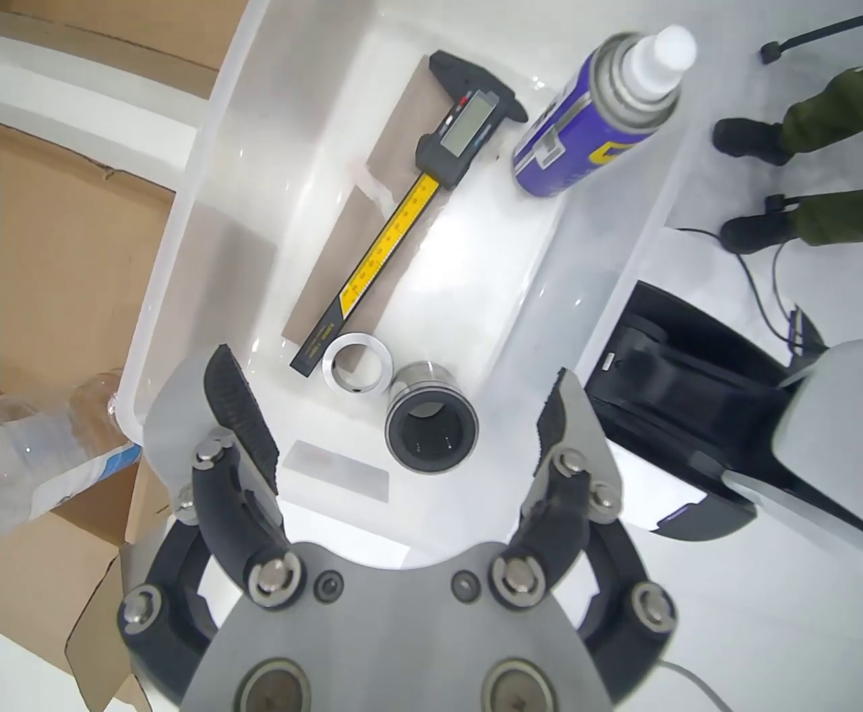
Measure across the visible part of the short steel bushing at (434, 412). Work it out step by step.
True span ~ 4.9 cm
Endpoints: (387, 444), (462, 395)
Span in pixels = sqrt((462 - 387)**2 + (444 - 395)**2) = 90 px
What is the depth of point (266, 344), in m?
0.235
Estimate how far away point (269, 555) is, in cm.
6.3
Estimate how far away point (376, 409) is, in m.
0.245
